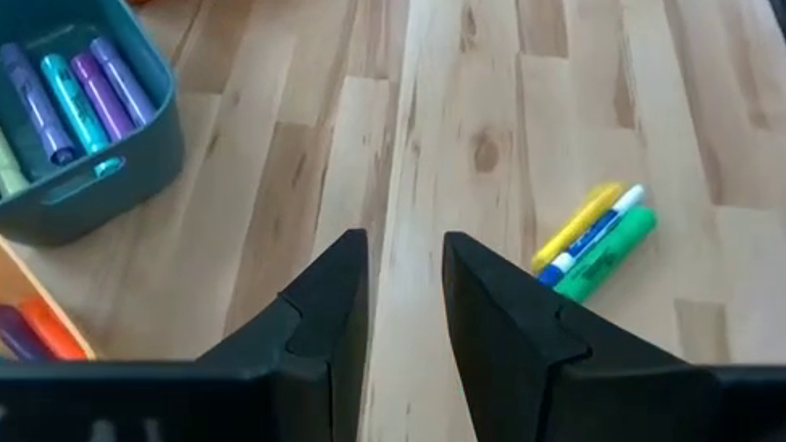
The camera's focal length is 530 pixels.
Question: Would you disagree or agree that, from the camera's view, the turquoise marker located at (70, 97) is not on the gripper's right?
(a) disagree
(b) agree
Answer: (b)

Question: Would a gripper starting at the left edge of the image have less or more risk of hitting the turquoise marker located at (70, 97) than one at the right edge?
(a) more
(b) less
Answer: (a)

